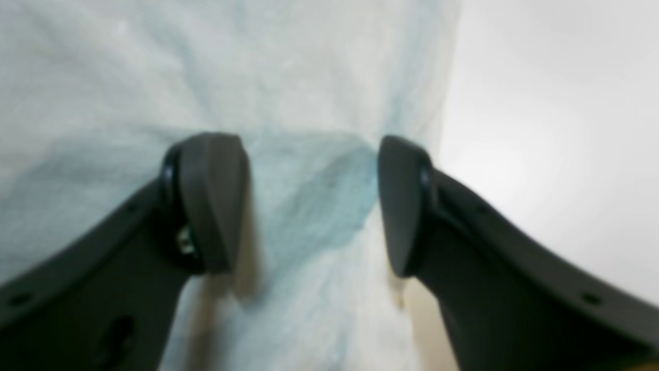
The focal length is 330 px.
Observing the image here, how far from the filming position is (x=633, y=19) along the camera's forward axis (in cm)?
15.4

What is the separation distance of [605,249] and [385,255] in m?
0.113

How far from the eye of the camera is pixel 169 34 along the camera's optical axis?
4.01 inches

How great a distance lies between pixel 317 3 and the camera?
0.371 feet

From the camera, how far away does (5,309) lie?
0.154ft

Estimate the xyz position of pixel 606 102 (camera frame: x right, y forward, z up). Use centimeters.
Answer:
(12.2, 15.3, 3.7)

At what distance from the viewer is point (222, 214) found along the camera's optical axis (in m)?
0.084

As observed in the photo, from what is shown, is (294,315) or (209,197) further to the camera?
(294,315)

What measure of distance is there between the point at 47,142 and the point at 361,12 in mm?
110

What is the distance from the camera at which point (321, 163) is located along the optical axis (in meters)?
0.116

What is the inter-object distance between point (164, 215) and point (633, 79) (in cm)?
20.2

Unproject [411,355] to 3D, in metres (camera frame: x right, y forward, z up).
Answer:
(0.033, 0.137, -0.069)

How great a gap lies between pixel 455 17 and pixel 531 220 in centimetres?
9.0

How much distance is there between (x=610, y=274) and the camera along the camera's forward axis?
0.164 meters

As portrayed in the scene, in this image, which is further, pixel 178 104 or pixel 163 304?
pixel 178 104

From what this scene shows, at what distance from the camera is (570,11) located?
144 millimetres

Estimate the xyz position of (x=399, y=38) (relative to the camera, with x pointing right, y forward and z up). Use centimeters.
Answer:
(2.5, 12.2, 5.3)

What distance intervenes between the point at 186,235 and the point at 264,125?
0.046 m

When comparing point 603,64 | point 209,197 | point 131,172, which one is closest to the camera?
point 209,197

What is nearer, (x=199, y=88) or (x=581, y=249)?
(x=199, y=88)

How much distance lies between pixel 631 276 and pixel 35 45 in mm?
260

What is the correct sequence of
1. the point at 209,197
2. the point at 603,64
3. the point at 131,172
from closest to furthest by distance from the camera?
the point at 209,197, the point at 131,172, the point at 603,64

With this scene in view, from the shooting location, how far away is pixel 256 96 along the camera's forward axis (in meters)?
0.110
